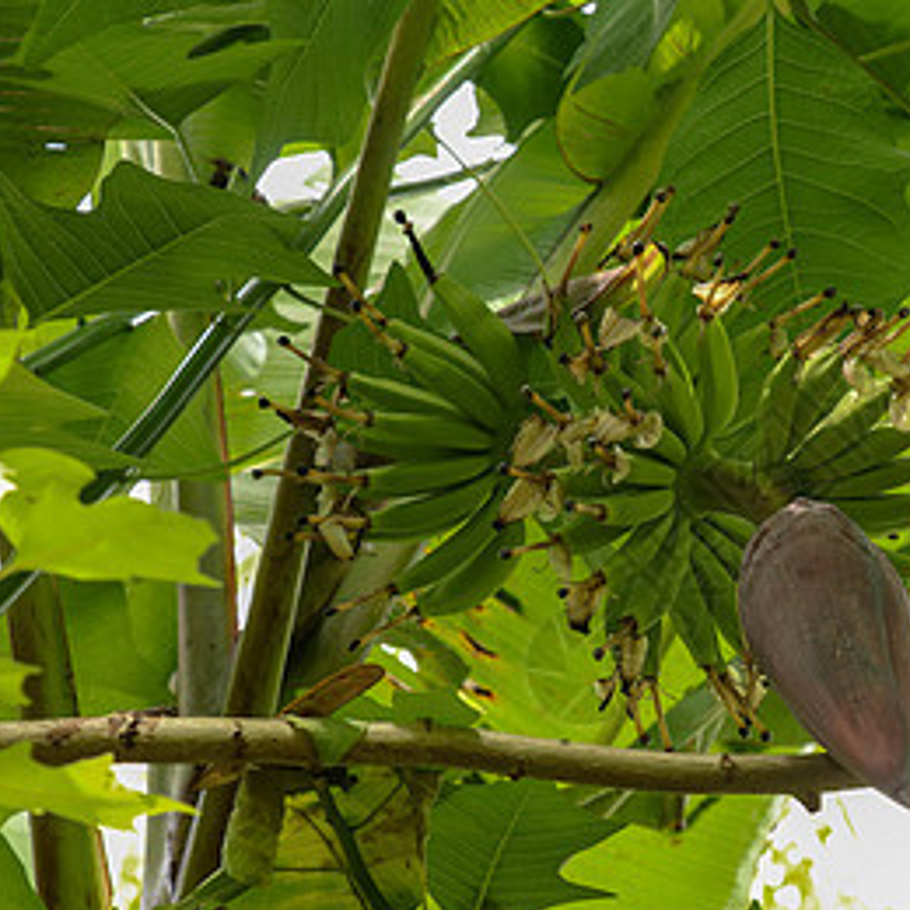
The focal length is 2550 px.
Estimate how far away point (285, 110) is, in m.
1.69
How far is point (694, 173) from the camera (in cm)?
183.8
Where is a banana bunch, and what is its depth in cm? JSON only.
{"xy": [649, 446], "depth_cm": 155.9}
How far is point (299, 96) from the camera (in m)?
1.68
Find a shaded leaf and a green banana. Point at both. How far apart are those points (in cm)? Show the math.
Shaded leaf: at (141, 246), depth ≈ 162.2 cm
Green banana: at (435, 512), depth ≈ 168.4 cm
Offset across the image ≈ 24.7 cm
Depth offset = 168.4 - 162.2 = 6.2 cm
Straight-line distance = √(offset across the image² + depth offset²) = √(24.7² + 6.2²) = 25.5 cm
